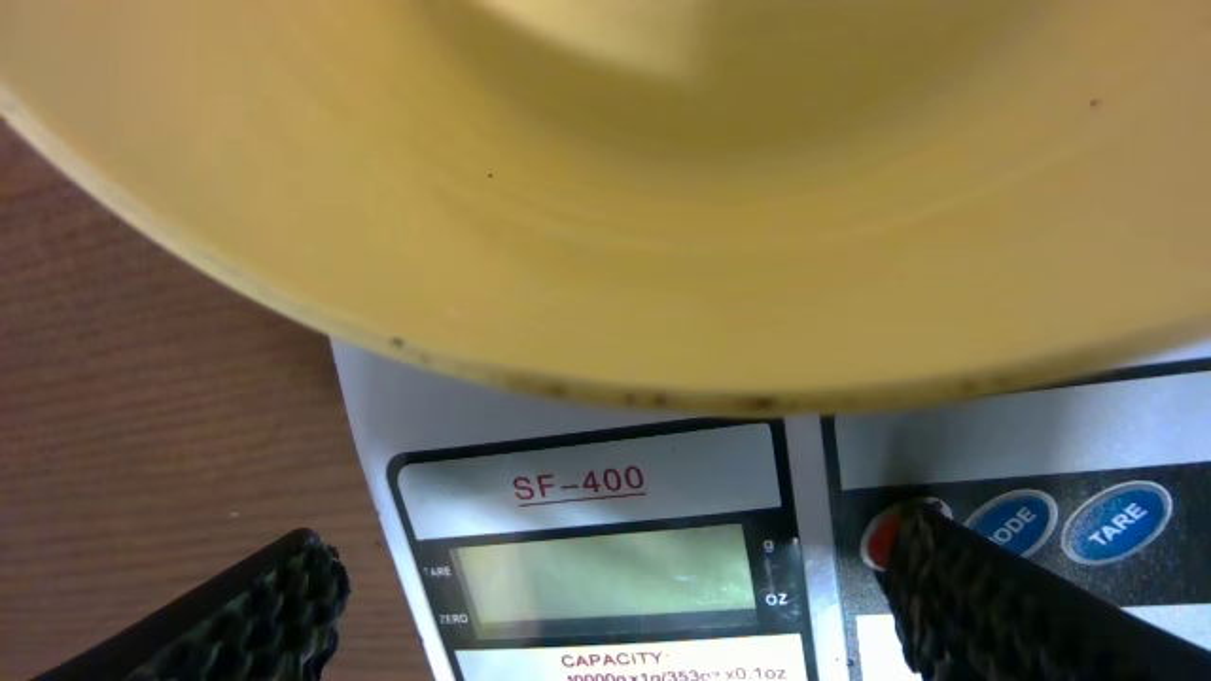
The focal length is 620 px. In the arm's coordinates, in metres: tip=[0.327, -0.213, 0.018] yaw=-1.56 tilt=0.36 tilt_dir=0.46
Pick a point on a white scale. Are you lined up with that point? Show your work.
White scale: at (615, 551)
Spot straight below the gripper: (612, 535)
Gap right in the picture ≈ 0.001 m
Gap up in the picture ≈ -0.004 m
Picture right, in the arm's axes = (cos(yaw), sin(yaw)) = (cos(-1.56), sin(-1.56)) = (0.011, -1.000)
Picture up, in the arm's axes = (-sin(yaw), cos(yaw)) = (1.000, 0.011)
Move = gap right × picture right + gap up × picture up = 0.001 × (0.011, -1.000) + (-0.004) × (1.000, 0.011) = (-0.004, -0.001) m
Target = tip + move = (0.327, -0.213) + (-0.004, -0.001) = (0.323, -0.214) m
Distance to move = √((-0.004)² + (-0.001)²) = 0.004 m
Lined up (within 0.02 m)? 0.004 < 0.02, so yes
